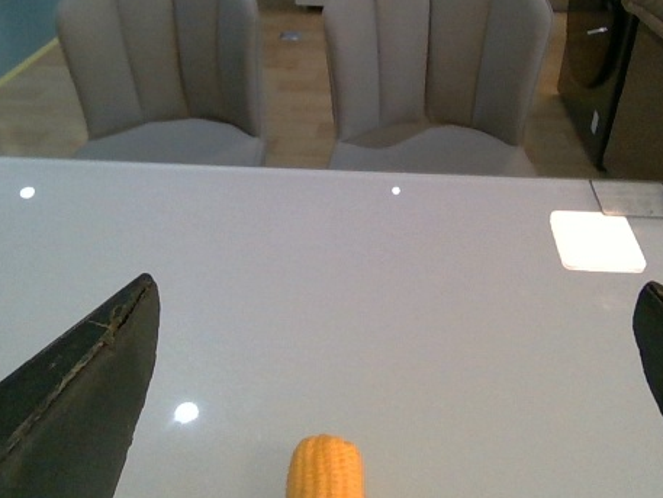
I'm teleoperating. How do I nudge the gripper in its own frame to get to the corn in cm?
2.2 cm to the left, 27.3 cm down, 14.3 cm forward
